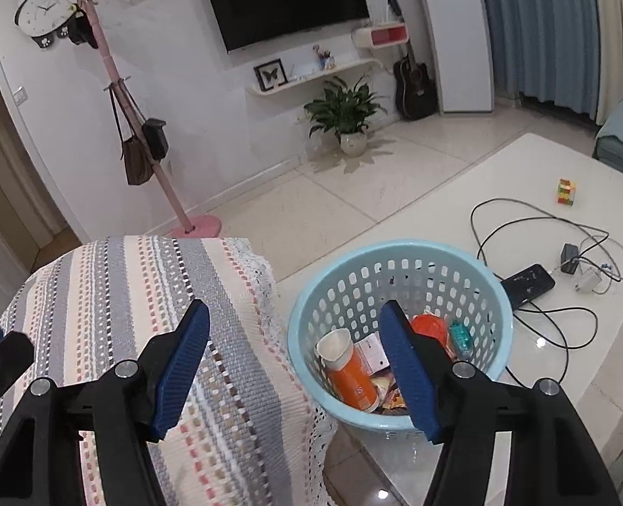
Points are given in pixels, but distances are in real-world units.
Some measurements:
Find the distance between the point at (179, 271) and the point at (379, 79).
2.28 m
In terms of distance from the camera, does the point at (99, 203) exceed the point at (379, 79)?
no
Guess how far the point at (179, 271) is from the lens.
0.36 m
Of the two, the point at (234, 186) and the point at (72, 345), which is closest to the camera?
the point at (72, 345)
